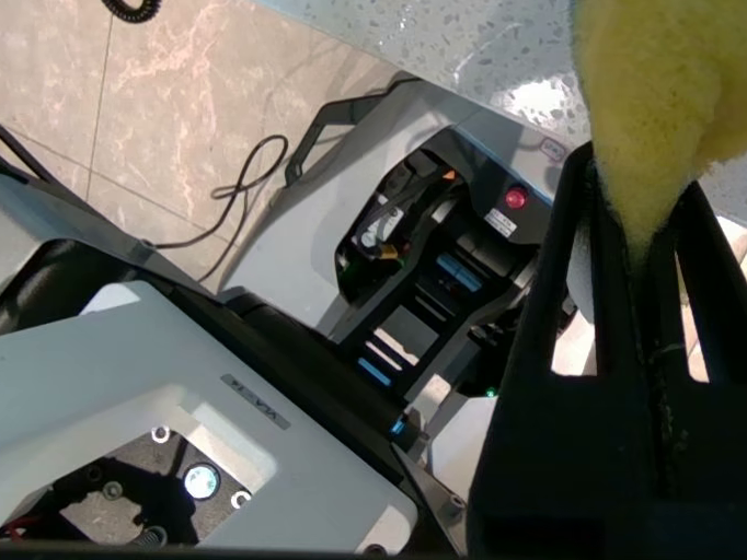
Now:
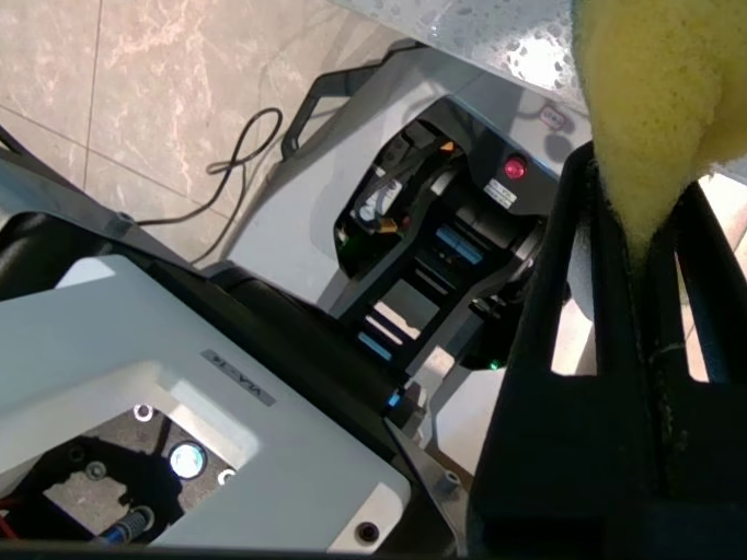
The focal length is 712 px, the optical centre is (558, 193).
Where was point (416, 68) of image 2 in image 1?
[420, 99]
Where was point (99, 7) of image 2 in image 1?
[108, 31]
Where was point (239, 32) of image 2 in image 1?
[245, 59]
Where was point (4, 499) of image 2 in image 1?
[22, 517]
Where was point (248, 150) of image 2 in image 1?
[252, 176]
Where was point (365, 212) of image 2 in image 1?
[366, 239]
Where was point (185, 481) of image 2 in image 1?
[198, 502]
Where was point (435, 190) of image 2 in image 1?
[436, 218]
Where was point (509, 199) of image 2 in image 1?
[509, 228]
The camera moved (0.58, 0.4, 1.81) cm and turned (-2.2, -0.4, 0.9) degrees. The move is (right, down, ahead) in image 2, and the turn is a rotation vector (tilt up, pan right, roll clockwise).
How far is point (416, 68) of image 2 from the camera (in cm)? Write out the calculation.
In image 1: (420, 99)
Lens distortion: small
Corrected for the turn = (420, 99) rotated by (2.2, 0.4, -0.9) degrees = (423, 73)
Disparity in x = 423 − 416 = 7 px, too small to triangulate
Estimated depth ≈ 91.8 cm
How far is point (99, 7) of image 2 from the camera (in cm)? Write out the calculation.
In image 1: (108, 31)
Lens distortion: small
Corrected for the turn = (108, 31) rotated by (2.2, 0.4, -0.9) degrees = (108, 10)
Disparity in x = 108 − 99 = 9 px, too small to triangulate
Estimated depth ≈ 130.4 cm
